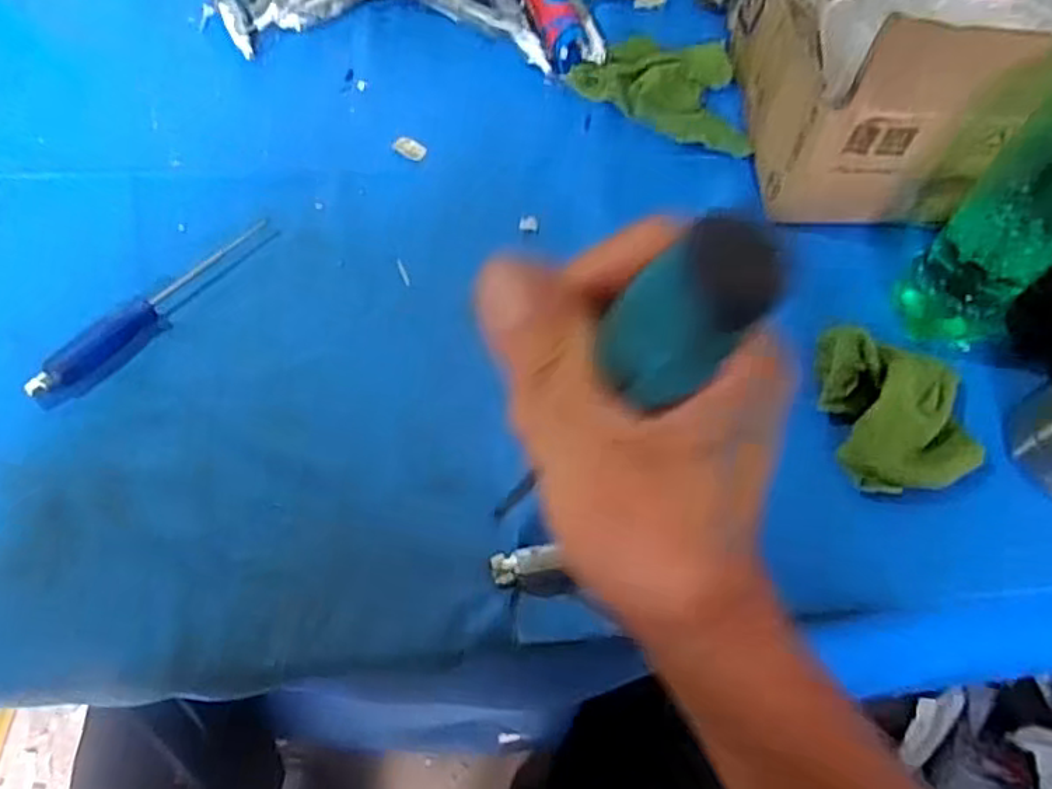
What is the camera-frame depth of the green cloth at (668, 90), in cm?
62.5
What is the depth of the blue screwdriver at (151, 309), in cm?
51.7
